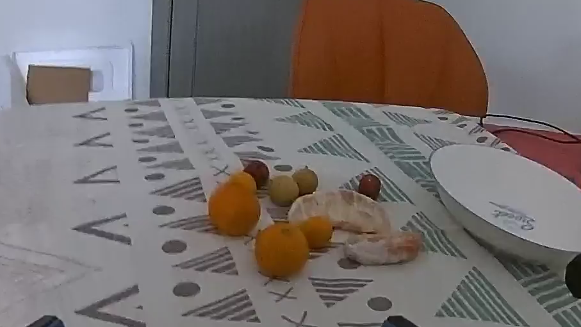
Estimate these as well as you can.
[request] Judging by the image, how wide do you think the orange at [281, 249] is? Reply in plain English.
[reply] Close to 3.7 centimetres.
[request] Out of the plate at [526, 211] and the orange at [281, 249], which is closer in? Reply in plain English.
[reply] It's the orange.
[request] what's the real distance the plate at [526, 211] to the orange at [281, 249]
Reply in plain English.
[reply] About 30.2 centimetres.
